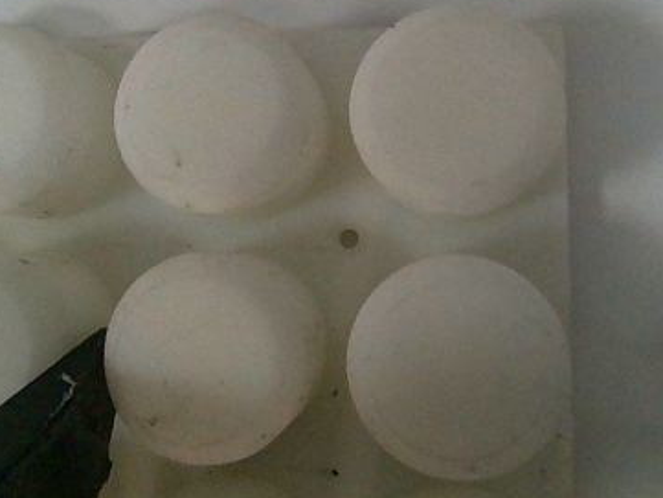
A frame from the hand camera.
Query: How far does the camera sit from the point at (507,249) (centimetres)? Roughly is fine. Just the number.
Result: 10
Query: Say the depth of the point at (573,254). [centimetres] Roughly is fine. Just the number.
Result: 11
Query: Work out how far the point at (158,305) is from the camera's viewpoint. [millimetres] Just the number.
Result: 91
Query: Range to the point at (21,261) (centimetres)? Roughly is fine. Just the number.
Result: 10
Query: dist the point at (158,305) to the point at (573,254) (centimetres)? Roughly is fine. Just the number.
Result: 6
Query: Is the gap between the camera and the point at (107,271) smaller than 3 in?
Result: Nope.
